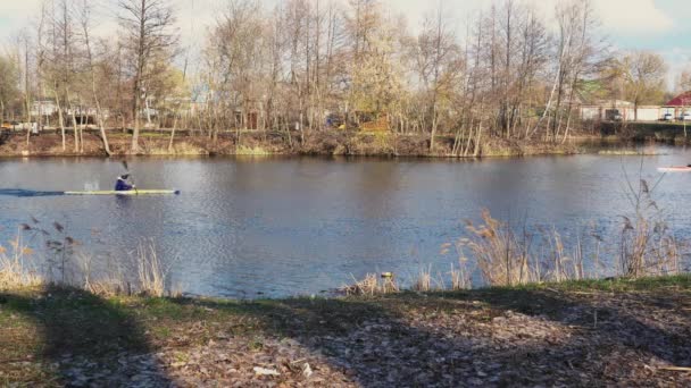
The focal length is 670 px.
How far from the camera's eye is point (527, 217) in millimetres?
22562

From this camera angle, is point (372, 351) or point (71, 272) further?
point (71, 272)

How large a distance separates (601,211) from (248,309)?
19.0 meters

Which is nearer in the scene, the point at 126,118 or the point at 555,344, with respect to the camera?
the point at 555,344

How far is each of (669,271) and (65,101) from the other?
5009cm

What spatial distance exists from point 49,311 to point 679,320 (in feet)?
22.7

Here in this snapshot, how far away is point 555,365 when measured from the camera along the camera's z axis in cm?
584

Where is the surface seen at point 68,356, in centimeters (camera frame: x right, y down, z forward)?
(-243, 143, 591)

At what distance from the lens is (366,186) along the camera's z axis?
3256 cm

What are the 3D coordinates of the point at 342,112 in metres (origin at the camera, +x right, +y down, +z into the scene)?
(-0.23, -6.62, 54.78)

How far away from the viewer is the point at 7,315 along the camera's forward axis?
24.0 ft

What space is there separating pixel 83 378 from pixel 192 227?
16022 mm

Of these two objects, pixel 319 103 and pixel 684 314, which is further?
pixel 319 103

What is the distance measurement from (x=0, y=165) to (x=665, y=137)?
194 ft

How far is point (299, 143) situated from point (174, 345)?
4721 cm

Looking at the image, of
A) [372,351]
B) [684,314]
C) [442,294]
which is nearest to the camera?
[372,351]

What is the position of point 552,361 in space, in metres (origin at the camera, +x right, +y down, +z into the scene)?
(1.83, 1.48, 5.94)

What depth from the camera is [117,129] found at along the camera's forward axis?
5984 centimetres

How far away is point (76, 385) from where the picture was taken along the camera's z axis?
529 cm

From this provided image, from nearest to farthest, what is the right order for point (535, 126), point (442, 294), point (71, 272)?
point (442, 294), point (71, 272), point (535, 126)

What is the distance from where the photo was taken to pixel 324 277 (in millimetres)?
14641

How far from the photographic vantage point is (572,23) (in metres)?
61.7

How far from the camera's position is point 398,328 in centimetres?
693
